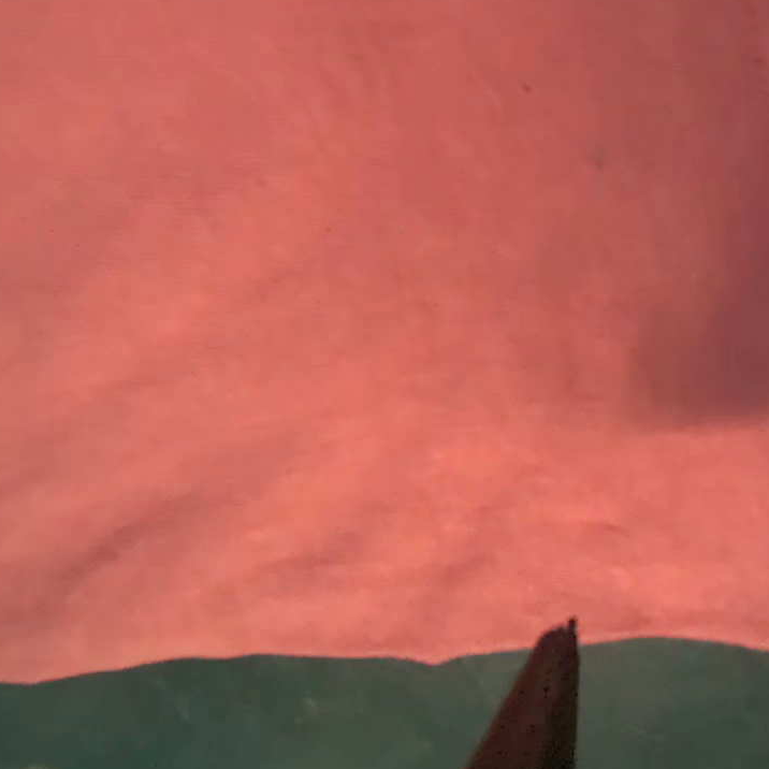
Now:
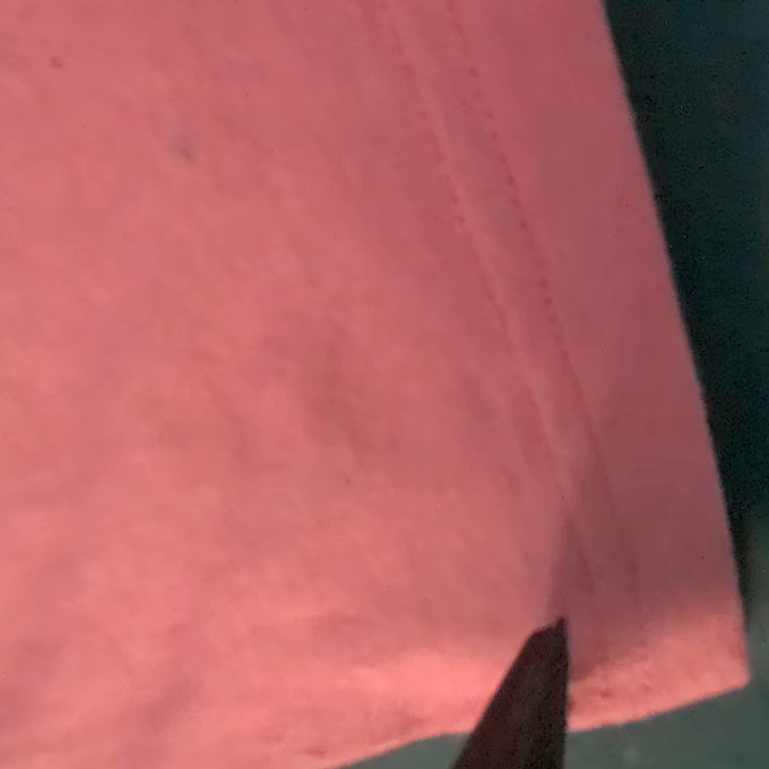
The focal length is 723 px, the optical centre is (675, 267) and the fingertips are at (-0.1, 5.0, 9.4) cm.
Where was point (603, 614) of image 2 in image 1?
out of view
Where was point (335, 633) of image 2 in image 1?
[601, 536]
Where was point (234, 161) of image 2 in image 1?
[630, 172]
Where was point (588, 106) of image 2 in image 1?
out of view
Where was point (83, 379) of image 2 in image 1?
[475, 310]
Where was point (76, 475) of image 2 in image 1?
[448, 379]
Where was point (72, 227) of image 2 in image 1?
[502, 201]
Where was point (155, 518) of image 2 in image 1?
[493, 421]
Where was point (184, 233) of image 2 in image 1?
[579, 217]
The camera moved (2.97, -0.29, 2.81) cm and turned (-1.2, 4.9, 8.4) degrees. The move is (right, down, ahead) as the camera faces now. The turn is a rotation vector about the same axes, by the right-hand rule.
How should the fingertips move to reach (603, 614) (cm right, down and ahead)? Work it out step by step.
Match in image 1: out of view, so can't triangulate
Depth by eye ≈ 10.3 cm
Right of the camera ≈ -1.0 cm
Down from the camera ≈ 4.6 cm
From the fingertips = (right, down, depth) - fingertips = (-1.0, 4.6, 10.3) - (-0.1, 5.0, 9.4) = (-0.9, -0.4, 0.9) cm
Would the fingertips close on that exact spot? maybe
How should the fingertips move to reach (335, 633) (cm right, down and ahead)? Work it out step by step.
Match in image 1: (601, 536)
Lens distortion: small
Without the rotation = (601, 536) rotated by (1.2, -4.9, -8.4) degrees = (578, 534)
Parallax in x = 578 - 335 = 243 px
Pixels from centre = 578 - 675 = -97 px
Depth = (focal length * move right - pixels from centre * move ahead) / parallax = (723 * 2.97 - (-97) * 2.81) / 243 = (2147.31 - (-272.57)) / 243 = 2419.88 / 243 = 10.0 cm
Right of the camera ≈ -4.7 cm
Down from the camera ≈ 4.7 cm
From the fingertips = (right, down, depth) - fingertips = (-4.7, 4.7, 10.0) - (-0.1, 5.0, 9.4) = (-4.6, -0.3, 0.6) cm
Would the fingertips close on that exact spot? maybe
